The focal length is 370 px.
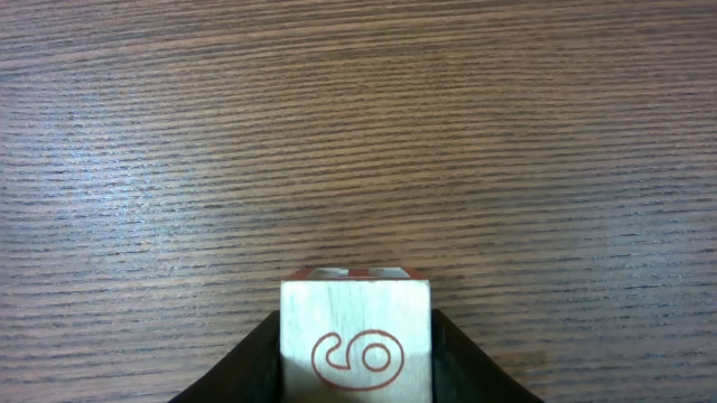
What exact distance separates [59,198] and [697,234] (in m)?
0.183

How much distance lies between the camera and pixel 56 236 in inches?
3.99

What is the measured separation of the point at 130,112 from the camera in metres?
0.105

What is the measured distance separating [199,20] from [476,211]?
0.327 feet

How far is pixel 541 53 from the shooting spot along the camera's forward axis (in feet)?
0.357

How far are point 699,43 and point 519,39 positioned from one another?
5.5 cm

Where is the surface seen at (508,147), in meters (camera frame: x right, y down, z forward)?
(0.043, -0.016, 0.106)

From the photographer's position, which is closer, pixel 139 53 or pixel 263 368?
pixel 263 368

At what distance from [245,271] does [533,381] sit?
85 millimetres

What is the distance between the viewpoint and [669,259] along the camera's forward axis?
0.103m

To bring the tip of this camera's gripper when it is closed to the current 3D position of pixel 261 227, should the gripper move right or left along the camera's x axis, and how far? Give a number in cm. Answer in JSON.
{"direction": "left", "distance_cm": 2.7}

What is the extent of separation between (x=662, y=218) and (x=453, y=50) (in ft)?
0.257

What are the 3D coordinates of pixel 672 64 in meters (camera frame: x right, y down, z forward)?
(0.095, -0.042, 0.109)

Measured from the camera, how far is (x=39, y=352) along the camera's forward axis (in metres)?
0.098

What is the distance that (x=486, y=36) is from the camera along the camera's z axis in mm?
109

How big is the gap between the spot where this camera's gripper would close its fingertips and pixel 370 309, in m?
0.024

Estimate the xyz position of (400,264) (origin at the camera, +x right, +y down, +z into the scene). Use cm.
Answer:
(1.1, 1.7, 10.2)

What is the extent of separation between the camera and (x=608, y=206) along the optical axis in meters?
0.104

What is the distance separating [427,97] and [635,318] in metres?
0.086

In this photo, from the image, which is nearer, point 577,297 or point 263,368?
point 263,368

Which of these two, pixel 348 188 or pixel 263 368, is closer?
pixel 263 368

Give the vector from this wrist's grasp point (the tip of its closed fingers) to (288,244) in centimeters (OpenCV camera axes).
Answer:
(-1.9, -2.2, 0.7)

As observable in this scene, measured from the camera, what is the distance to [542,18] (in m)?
0.110

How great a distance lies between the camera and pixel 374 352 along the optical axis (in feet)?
0.243
